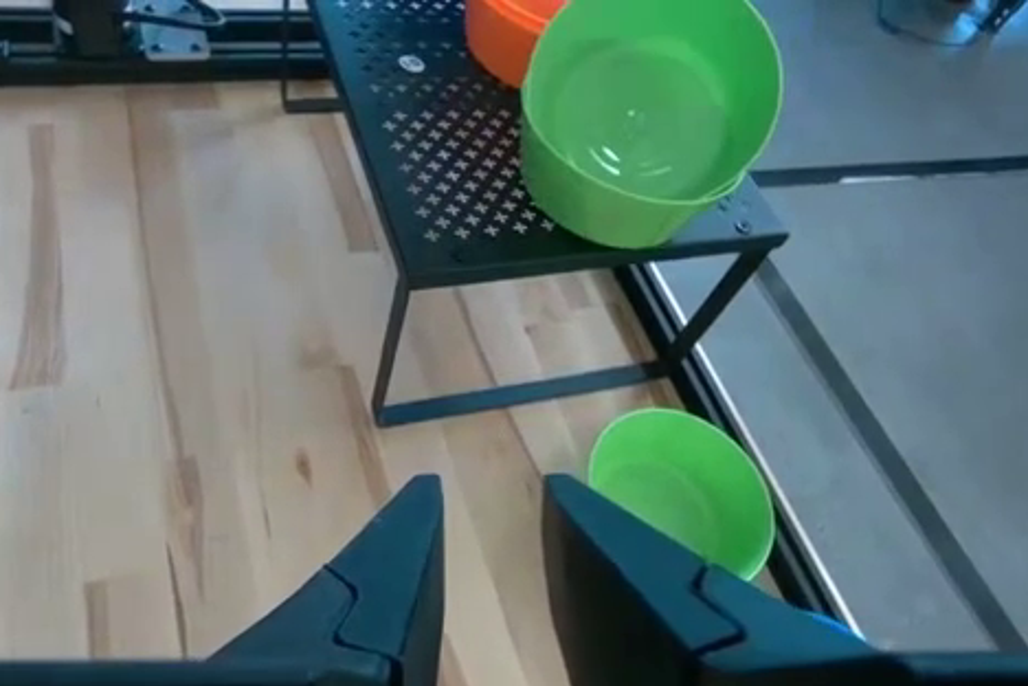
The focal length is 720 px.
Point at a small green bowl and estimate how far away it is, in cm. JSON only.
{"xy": [686, 495], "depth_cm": 47.6}
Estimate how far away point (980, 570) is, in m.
1.529
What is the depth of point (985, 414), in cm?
179.0
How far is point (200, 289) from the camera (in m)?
0.492
